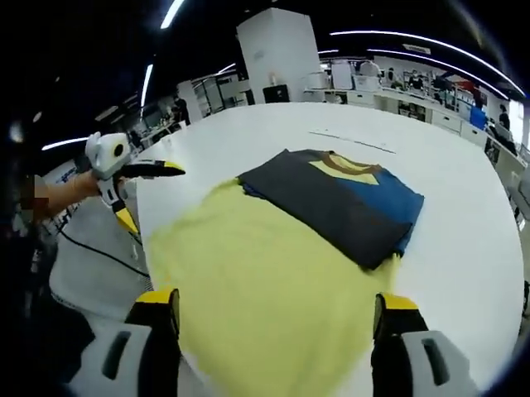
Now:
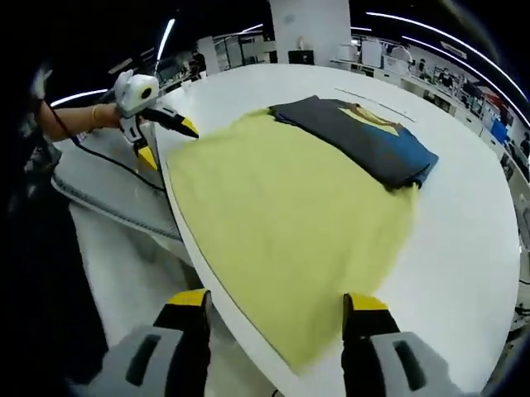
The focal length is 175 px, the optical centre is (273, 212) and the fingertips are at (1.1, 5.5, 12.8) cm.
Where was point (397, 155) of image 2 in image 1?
[375, 216]
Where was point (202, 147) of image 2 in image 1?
[178, 230]
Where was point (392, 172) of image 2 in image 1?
[368, 247]
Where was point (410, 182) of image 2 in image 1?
[390, 254]
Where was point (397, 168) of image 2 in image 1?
[374, 238]
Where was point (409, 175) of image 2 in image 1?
[388, 248]
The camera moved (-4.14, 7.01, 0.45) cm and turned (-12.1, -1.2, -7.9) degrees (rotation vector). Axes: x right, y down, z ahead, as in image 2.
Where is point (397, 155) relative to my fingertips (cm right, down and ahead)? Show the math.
Match in image 1: (375, 216)
Lens distortion: too large to triangulate
Depth by eye: about 21.3 cm
Right of the camera: about 19.1 cm
Down from the camera: about -8.8 cm
Offset = (right, down, depth) - fingertips = (19.1, -8.8, 21.3) - (1.1, 5.5, 12.8) = (18.0, -14.3, 8.5) cm
Would closing now pinch that exact spot? no
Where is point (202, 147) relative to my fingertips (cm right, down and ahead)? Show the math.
Match in image 1: (178, 230)
Lens distortion: too large to triangulate
Depth by eye: about 28.1 cm
Right of the camera: about -12.8 cm
Down from the camera: about -11.6 cm
Offset = (right, down, depth) - fingertips = (-12.8, -11.6, 28.1) - (1.1, 5.5, 12.8) = (-13.9, -17.1, 15.3) cm
Would closing now pinch that exact spot? no
